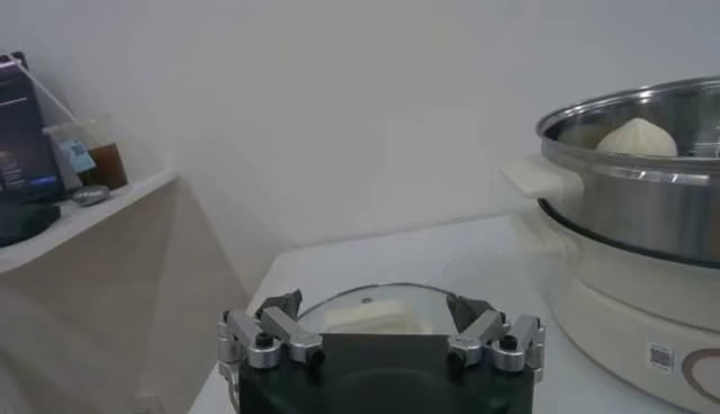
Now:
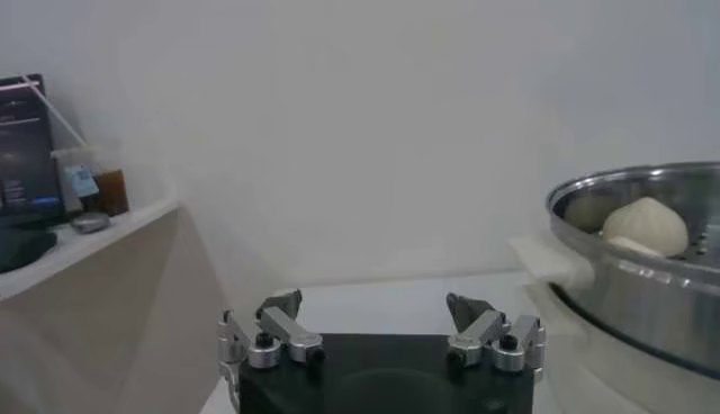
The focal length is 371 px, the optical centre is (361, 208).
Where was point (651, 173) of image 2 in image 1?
[640, 96]
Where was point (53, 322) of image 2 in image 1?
[67, 301]
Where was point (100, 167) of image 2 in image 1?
[94, 141]
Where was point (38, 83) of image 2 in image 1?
[21, 61]
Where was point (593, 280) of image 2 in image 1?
[582, 191]
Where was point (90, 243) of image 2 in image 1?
[91, 216]
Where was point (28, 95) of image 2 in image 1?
[14, 73]
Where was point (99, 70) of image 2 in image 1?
[81, 43]
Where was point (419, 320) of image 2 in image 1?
[421, 266]
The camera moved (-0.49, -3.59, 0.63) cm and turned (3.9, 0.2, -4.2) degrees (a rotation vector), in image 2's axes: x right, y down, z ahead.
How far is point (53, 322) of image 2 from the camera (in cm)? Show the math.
Same point in image 1: (67, 301)
Lens distortion: small
Without the rotation = (67, 301) rotated by (-3.9, -0.2, 4.2) degrees = (53, 306)
Parallax in y = 306 - 322 = -16 px
Pixels from centre = 306 - 208 = 98 px
Depth = (focal length * move down - pixels from centre * move ahead) / parallax = (371 * (-3.59) - 98 * 0.63) / (-16) = (-1331.89 - 61.74) / (-16) = -1393.63 / (-16) = 87.1 cm
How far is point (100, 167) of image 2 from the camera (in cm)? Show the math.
Same point in image 1: (94, 141)
Lens distortion: small
Without the rotation = (94, 141) rotated by (-3.9, -0.2, 4.2) degrees = (100, 147)
Parallax in y = 147 - 167 = -20 px
Pixels from centre = 147 - 208 = -61 px
Depth = (focal length * move down - pixels from centre * move ahead) / parallax = (371 * (-3.59) - (-61) * 0.63) / (-20) = (-1331.89 - (-38.43)) / (-20) = -1293.46 / (-20) = 64.7 cm
